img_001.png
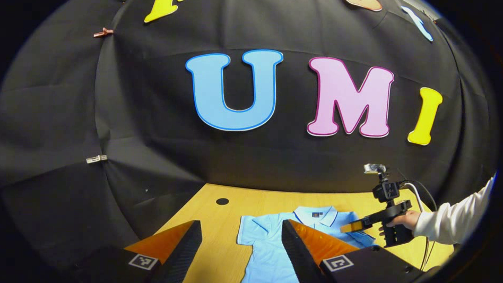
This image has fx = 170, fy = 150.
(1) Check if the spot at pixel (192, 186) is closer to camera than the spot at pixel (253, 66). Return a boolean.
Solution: False
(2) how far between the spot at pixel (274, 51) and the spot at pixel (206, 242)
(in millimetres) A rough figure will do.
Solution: I'd say 691 millimetres.
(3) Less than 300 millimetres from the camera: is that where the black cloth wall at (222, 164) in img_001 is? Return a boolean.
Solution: False
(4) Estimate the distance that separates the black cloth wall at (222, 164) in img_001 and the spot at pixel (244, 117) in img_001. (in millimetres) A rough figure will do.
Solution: Somewhere around 244 millimetres.
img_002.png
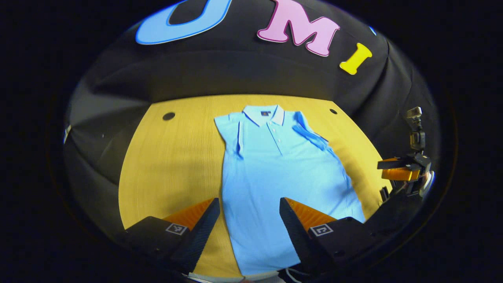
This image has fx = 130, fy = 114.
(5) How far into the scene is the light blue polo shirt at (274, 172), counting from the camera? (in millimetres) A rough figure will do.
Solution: 313 millimetres or so.
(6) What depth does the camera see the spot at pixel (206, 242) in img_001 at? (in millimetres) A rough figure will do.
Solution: 402 millimetres or so.
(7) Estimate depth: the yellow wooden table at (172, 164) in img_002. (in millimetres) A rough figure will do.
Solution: It's 289 millimetres away.
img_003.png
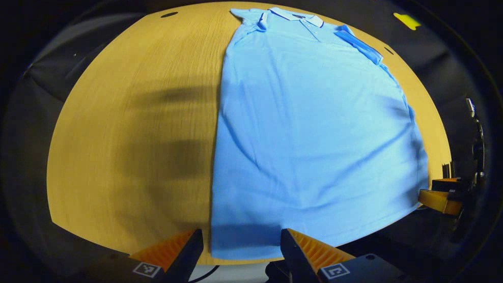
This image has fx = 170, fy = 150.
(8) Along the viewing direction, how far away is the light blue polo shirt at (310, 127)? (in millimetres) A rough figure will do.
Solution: Looks like 181 millimetres.
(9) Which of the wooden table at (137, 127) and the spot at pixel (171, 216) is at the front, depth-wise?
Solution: That's the spot at pixel (171, 216).
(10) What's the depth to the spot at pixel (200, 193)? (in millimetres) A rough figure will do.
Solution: The camera is 145 millimetres from the spot at pixel (200, 193).
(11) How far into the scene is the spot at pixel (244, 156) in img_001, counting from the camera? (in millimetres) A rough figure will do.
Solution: Approximately 650 millimetres.
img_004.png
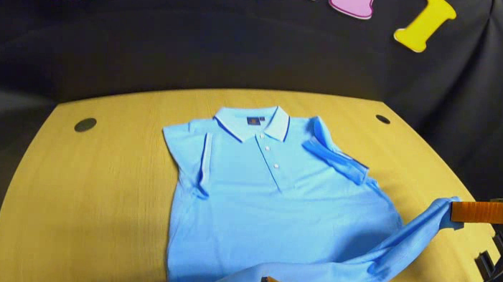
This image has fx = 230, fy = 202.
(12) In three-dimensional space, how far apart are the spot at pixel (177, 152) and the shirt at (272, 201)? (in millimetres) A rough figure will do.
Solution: It comes to 192 millimetres.
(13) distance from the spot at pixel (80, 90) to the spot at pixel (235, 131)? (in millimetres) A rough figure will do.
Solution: The distance is about 407 millimetres.
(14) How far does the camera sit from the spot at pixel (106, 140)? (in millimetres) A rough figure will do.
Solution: Around 397 millimetres.
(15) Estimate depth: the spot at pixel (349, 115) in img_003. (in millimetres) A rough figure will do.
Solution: The depth is 194 millimetres.
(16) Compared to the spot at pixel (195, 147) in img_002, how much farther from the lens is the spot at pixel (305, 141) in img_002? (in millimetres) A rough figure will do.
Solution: Roughly 68 millimetres farther from the camera.
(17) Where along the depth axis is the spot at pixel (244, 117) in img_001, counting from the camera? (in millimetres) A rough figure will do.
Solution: Roughly 566 millimetres.
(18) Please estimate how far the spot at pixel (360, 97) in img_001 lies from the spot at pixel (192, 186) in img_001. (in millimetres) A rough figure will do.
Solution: About 825 millimetres.
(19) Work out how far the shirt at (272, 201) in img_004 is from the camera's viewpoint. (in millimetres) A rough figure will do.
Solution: I'd estimate 334 millimetres.
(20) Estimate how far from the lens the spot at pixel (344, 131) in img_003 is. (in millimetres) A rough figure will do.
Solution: About 184 millimetres.
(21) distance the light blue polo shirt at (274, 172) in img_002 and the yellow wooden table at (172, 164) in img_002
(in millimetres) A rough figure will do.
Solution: Somewhere around 276 millimetres.
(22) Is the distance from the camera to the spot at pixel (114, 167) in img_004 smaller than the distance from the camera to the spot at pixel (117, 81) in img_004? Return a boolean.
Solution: True
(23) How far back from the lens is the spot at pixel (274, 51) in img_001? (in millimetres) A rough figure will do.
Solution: Estimated at 468 millimetres.
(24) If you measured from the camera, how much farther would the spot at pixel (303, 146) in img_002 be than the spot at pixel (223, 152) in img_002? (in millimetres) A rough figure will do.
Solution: by 51 millimetres
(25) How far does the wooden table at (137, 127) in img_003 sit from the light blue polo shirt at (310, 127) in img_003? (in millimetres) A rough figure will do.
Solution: Looks like 204 millimetres.
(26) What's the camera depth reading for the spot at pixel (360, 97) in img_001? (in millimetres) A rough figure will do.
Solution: Estimated at 490 millimetres.
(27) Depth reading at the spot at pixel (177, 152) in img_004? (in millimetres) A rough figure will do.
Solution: Somewhere near 390 millimetres.
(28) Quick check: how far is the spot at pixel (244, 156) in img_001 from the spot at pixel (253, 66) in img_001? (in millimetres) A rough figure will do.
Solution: Straight line: 374 millimetres.
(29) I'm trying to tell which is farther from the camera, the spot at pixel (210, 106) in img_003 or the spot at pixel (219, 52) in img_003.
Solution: The spot at pixel (219, 52) in img_003 is farther.
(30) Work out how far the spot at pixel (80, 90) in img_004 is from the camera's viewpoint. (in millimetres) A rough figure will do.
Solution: The camera is 435 millimetres from the spot at pixel (80, 90) in img_004.
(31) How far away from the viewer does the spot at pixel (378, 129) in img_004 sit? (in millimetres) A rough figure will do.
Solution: It's about 608 millimetres away.
